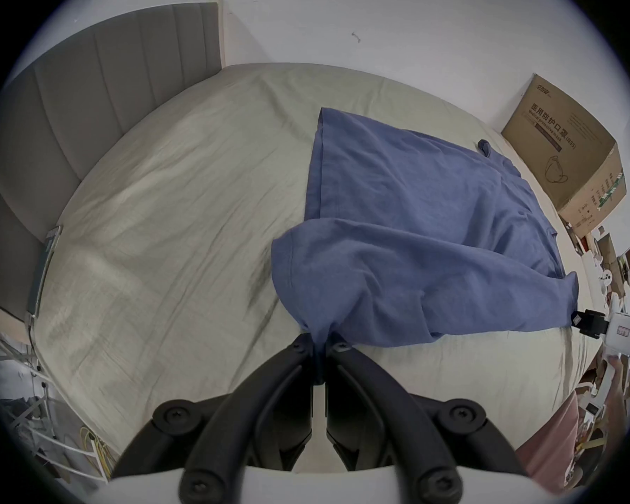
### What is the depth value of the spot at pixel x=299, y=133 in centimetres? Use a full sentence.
The spot at pixel x=299, y=133 appears at a camera distance of 27.1 centimeters.

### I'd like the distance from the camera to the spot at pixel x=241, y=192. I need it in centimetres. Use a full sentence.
Relative to the camera, the spot at pixel x=241, y=192 sits at a depth of 20.3 centimeters.

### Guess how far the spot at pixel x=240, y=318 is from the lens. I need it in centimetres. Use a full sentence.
The range from the camera to the spot at pixel x=240, y=318 is 14.4 centimeters.

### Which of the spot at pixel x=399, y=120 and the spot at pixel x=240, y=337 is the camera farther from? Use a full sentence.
Between the spot at pixel x=399, y=120 and the spot at pixel x=240, y=337, the more distant from the lens is the spot at pixel x=399, y=120.

